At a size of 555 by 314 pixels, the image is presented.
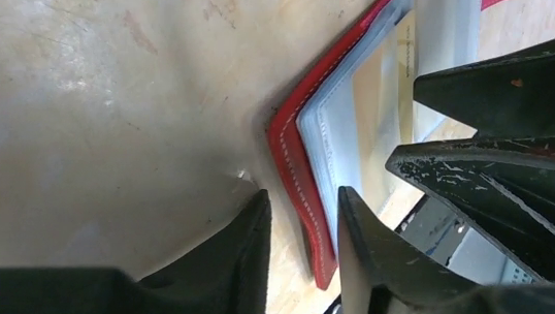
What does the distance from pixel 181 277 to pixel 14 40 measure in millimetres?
50

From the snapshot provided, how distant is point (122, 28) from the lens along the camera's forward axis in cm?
9.3

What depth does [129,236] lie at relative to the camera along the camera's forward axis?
0.375ft

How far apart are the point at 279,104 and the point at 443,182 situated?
75 millimetres

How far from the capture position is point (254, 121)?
136mm

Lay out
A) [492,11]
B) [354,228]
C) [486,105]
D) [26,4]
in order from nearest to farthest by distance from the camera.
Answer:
[26,4]
[354,228]
[486,105]
[492,11]

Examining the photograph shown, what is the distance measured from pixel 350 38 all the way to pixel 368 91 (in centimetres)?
2.3

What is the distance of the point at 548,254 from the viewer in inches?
6.47

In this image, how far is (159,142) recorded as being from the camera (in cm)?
11.1

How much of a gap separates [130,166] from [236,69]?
0.038 m

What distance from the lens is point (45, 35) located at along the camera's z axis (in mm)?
83

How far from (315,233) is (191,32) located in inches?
3.78

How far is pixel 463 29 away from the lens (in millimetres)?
221

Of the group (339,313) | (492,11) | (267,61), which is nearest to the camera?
(267,61)

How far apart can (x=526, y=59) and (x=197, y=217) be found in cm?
14.2

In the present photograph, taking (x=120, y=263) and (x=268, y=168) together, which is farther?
(x=268, y=168)

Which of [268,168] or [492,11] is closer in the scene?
[268,168]

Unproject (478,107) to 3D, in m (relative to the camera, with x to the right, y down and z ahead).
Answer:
(0.091, -0.022, 0.196)

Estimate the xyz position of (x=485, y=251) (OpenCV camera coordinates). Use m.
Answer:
(0.261, 0.118, 0.546)

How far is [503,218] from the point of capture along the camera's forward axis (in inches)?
6.69

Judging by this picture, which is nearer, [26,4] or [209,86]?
[26,4]

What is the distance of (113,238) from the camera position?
0.365 ft

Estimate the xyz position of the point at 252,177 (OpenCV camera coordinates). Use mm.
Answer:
(-8, 6, 145)
